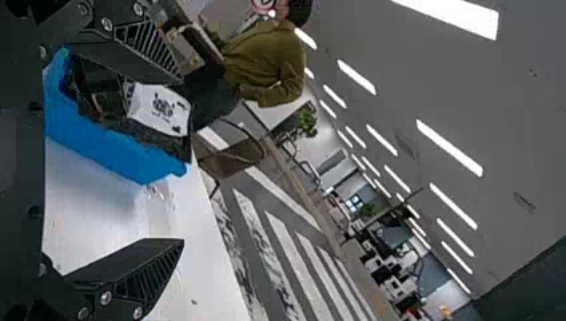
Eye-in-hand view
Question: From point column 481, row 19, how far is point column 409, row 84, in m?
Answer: About 1.80 meters

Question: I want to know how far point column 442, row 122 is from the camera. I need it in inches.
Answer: About 154 inches

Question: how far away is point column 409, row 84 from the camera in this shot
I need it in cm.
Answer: About 398 centimeters

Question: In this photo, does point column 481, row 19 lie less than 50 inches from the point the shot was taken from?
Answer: No

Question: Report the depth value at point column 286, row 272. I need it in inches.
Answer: About 123 inches

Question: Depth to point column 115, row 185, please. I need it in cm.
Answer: About 46 centimeters

